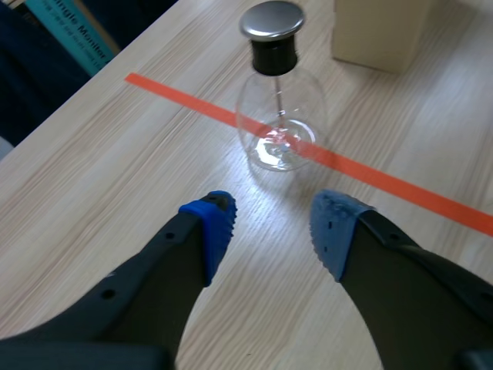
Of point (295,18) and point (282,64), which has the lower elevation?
point (282,64)
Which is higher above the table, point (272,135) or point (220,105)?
point (272,135)
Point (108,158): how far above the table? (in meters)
around 0.000 m
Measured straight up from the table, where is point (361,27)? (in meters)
around 0.051 m
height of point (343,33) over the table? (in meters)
around 0.039 m
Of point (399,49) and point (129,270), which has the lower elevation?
point (399,49)
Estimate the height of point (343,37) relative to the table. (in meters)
around 0.035 m
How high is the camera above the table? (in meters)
around 0.288 m
